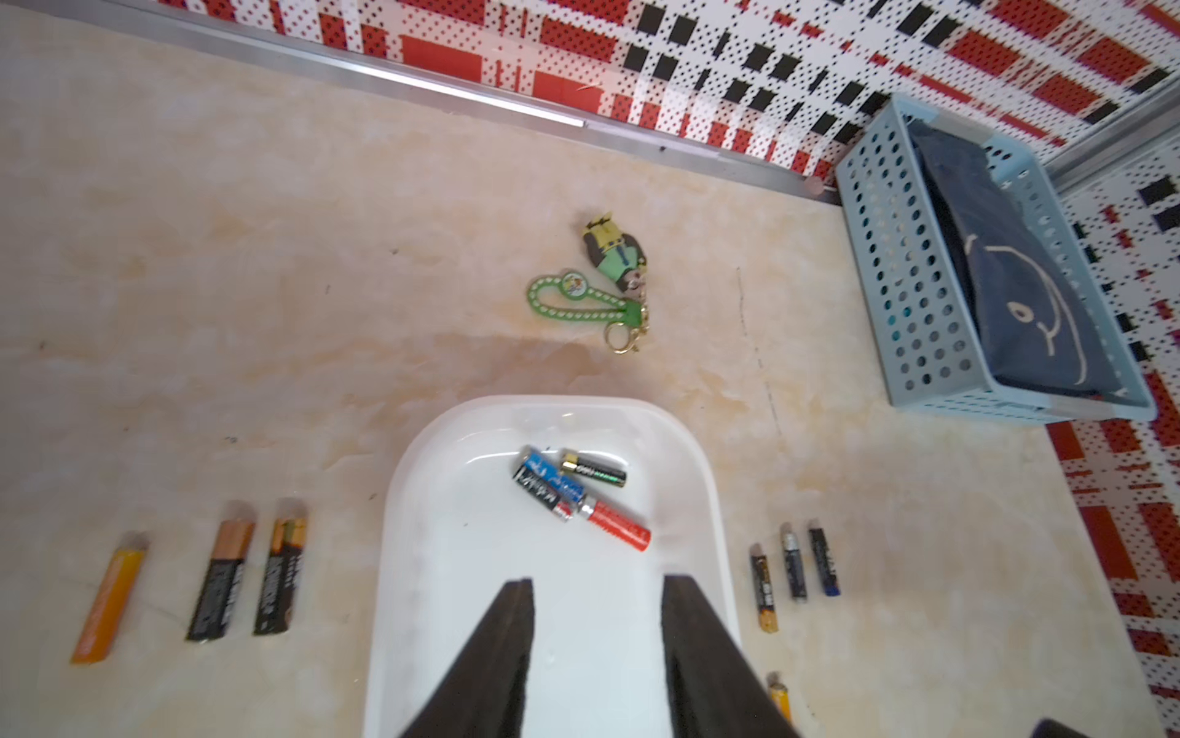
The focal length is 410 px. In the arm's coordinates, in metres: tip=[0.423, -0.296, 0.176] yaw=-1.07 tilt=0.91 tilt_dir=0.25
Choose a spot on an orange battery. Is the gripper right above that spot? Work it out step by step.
Orange battery: at (137, 549)
Spot straight below the gripper: (508, 572)
Error right in the image ≈ -0.177 m
Error up in the image ≈ 0.012 m
Image right, in the arm's axes = (cos(yaw), sin(yaw)) = (cos(-1.07), sin(-1.07)) = (0.480, -0.877)
Image up, in the arm's axes = (-sin(yaw), cos(yaw)) = (0.877, 0.480)
Move = error right × image right + error up × image up = -0.177 × (0.480, -0.877) + 0.012 × (0.877, 0.480) = (-0.074, 0.161) m
Target = tip + move = (0.423, -0.296) + (-0.074, 0.161) = (0.349, -0.135) m
Length of the move = √((-0.074)² + 0.161²) = 0.177 m
Lined up (within 0.02 m)? 0.177 ≥ 0.02, so no
